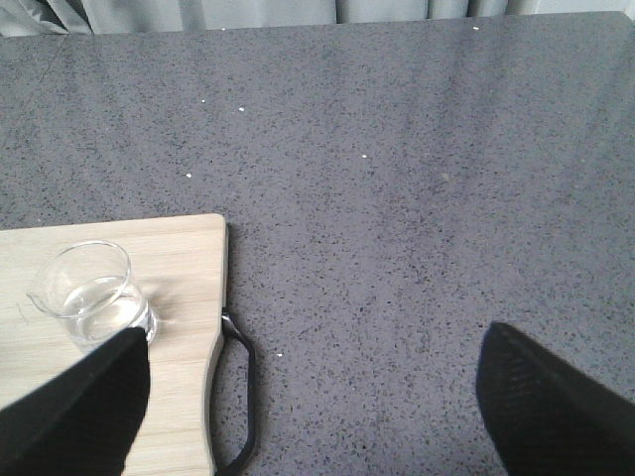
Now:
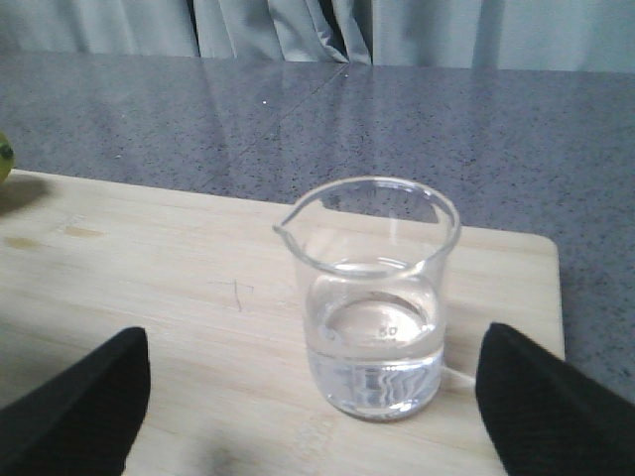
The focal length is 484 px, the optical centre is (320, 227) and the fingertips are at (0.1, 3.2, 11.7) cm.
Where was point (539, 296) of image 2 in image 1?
[211, 258]
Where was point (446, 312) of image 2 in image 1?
[159, 286]
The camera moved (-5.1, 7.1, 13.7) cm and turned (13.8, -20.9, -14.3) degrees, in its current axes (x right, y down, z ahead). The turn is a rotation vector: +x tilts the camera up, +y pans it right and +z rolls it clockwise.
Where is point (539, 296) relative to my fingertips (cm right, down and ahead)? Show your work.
In image 1: (211, 258)
Lens distortion: small
Without the rotation = (211, 258) rotated by (-13.8, 20.9, 14.3) degrees = (369, 371)
Disparity in x = 369 − 539 = -170 px
Pixels from centre = 369 − 320 = 49 px
Depth = (focal length × move right − pixels from centre × move ahead) / disparity = (484 × (-5.1) − 49 × 13.7) / (-170) = (-2468.4 − 671.3) / (-170) = -3139.7 / (-170) = 18.5 cm
Right of the camera = (x − centre x) × depth / focal length = (539 − 320) × 18.5 / 484 = 8.4 cm
Down from the camera = (y − centre y) × depth / focal length = (296 − 227) × 18.5 / 484 = 2.6 cm
From the fingertips = (right, down, depth) − fingertips = (8.4, 2.6, 18.5) − (0.1, 3.2, 11.7) = (8.3, -0.6, 6.8) cm
Is that point where the fingertips would close? no
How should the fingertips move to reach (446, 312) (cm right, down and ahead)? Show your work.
In image 1: (159, 286)
Lens distortion: small
Without the rotation = (159, 286) rotated by (-13.8, 20.9, 14.3) degrees = (313, 383)
Disparity in x = 313 − 446 = -133 px
Pixels from centre = 313 − 320 = -7 px
Depth = (focal length × move right − pixels from centre × move ahead) / disparity = (484 × (-5.1) − (-7) × 13.7) / (-133) = (-2468.4 − (-95.9)) / (-133) = -2372.5 / (-133) = 17.8 cm
Right of the camera = (x − centre x) × depth / focal length = (446 − 320) × 17.8 / 484 = 4.6 cm
Down from the camera = (y − centre y) × depth / focal length = (312 − 227) × 17.8 / 484 = 3.1 cm
From the fingertips = (right, down, depth) − fingertips = (4.6, 3.1, 17.8) − (0.1, 3.2, 11.7) = (4.5, -0.1, 6.1) cm
Is that point where the fingertips would close? no
